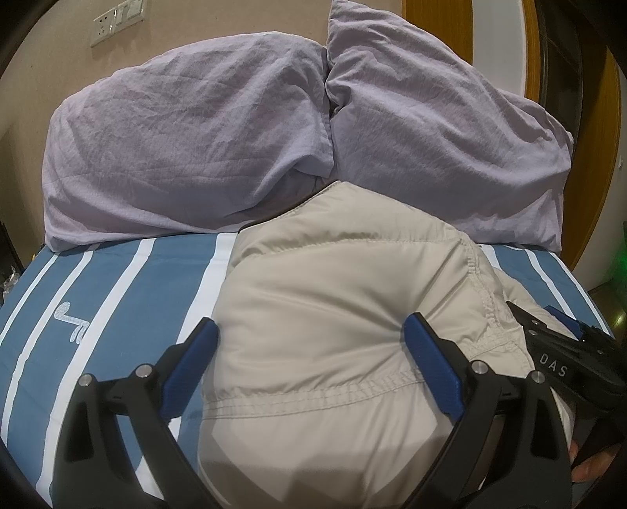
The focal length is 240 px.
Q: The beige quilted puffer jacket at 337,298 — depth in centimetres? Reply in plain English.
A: The beige quilted puffer jacket at 337,298 appears at a camera distance of 10.7 centimetres.
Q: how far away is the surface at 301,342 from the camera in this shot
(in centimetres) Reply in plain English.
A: Along the camera's viewing axis, the surface at 301,342 is 9.8 centimetres out.
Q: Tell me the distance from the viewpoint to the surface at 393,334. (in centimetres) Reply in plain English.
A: The z-distance from the camera to the surface at 393,334 is 11.0 centimetres.
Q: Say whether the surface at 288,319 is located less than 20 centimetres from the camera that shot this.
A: Yes.
